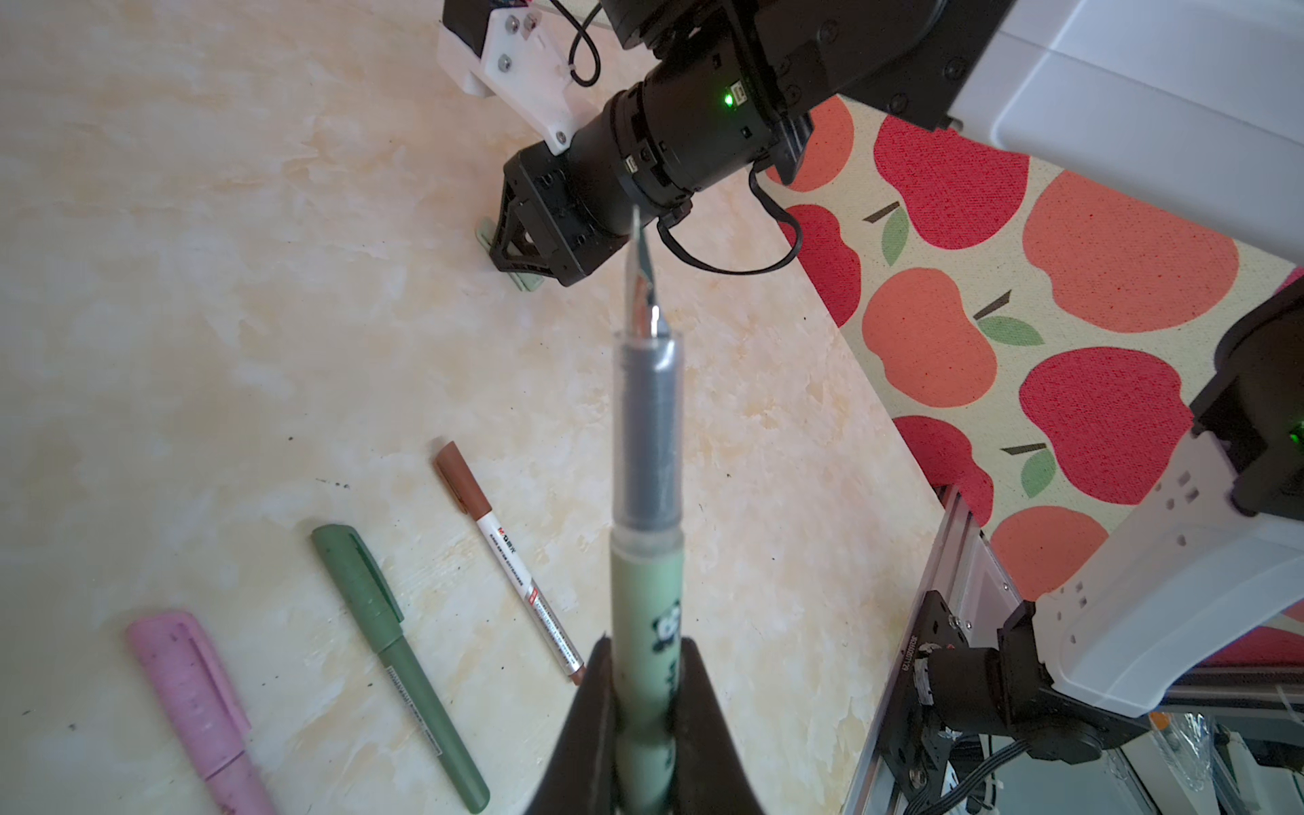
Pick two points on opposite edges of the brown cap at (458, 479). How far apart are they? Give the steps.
Physical span ≈ 4.1 cm
Edge pixels: (441, 449), (481, 517)
Span in the image = √((481 − 441)² + (517 − 449)²) = 79 px
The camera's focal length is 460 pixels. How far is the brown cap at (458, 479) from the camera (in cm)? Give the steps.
Depth = focal length × physical span ÷ span in the image = 460 × 4.1 ÷ 79 = 23.9 cm
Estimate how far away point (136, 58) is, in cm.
24.0
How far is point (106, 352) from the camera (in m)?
0.19
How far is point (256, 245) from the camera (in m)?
0.24
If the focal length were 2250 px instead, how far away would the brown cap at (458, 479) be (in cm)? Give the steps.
Depth = focal length × physical span ÷ span in the image = 2250 × 4.1 ÷ 79 = 116.8 cm
